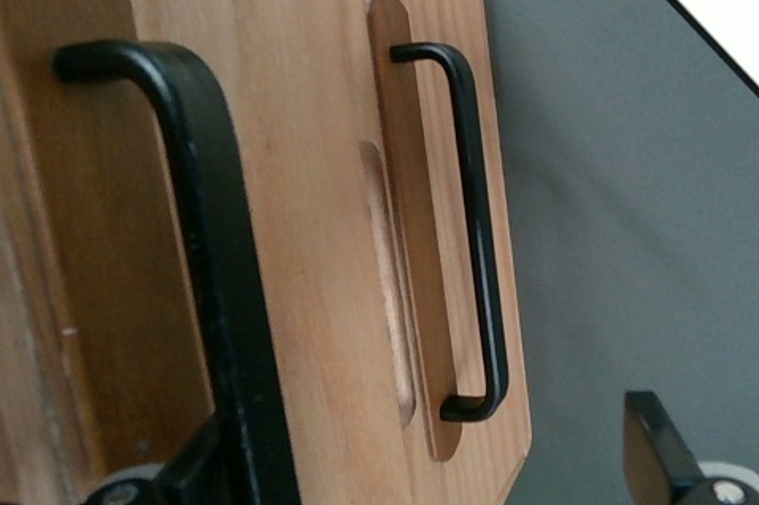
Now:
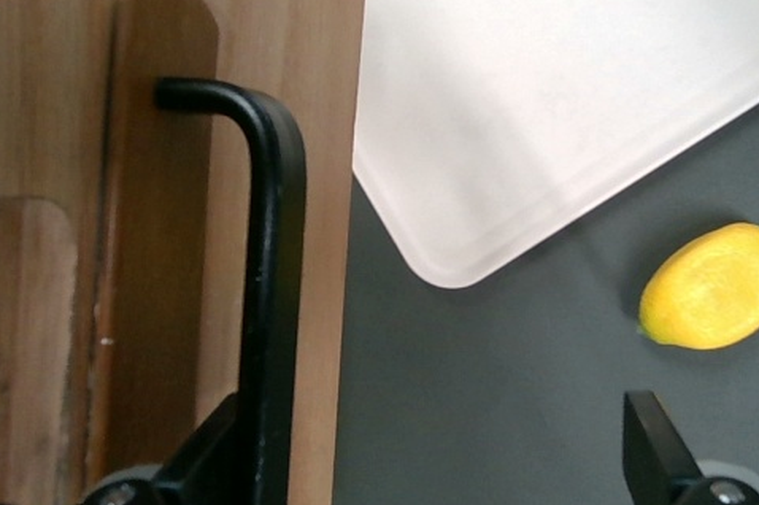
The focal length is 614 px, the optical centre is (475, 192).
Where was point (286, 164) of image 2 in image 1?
moved
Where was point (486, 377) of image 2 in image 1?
out of view
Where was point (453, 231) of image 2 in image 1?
out of view
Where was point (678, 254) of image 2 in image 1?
out of view
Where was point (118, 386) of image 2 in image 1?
moved
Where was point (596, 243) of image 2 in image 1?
out of view
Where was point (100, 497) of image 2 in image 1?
on the gripper
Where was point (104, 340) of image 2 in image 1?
moved
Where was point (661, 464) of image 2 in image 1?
on the gripper
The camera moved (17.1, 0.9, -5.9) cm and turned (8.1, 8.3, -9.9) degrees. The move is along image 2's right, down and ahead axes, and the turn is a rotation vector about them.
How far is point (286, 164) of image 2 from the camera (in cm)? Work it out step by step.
Match in image 1: it moved, so can't triangulate
Depth ≈ 12.7 cm
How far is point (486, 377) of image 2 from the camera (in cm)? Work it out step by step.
Match in image 1: out of view, so can't triangulate
Depth ≈ 38.9 cm
